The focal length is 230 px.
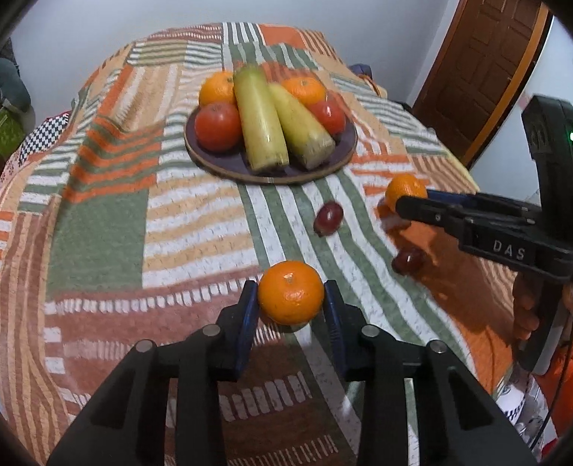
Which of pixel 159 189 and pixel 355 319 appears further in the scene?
pixel 159 189

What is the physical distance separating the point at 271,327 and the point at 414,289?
106 millimetres

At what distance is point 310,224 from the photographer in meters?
0.178

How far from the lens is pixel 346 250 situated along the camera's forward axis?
6.66 inches

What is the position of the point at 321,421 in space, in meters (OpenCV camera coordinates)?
(0.017, 0.097, 0.088)

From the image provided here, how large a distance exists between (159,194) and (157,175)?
0.025 metres

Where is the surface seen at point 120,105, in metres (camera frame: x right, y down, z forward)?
(-0.221, -0.166, 0.210)

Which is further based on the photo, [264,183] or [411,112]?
[411,112]

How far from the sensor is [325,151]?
0.187 metres

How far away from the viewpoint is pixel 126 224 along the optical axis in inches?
6.17

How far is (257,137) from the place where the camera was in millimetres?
175

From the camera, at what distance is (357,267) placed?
16.0cm

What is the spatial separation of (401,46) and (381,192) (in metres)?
1.910

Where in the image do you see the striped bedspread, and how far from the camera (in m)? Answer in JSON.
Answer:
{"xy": [104, 227], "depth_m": 0.150}

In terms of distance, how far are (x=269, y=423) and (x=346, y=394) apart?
4.4 cm

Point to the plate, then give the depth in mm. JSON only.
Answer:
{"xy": [224, 163], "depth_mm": 190}

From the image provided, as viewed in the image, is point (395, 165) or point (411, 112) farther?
point (411, 112)

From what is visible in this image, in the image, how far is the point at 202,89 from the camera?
0.207 metres

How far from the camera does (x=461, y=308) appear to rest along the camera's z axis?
0.450 ft
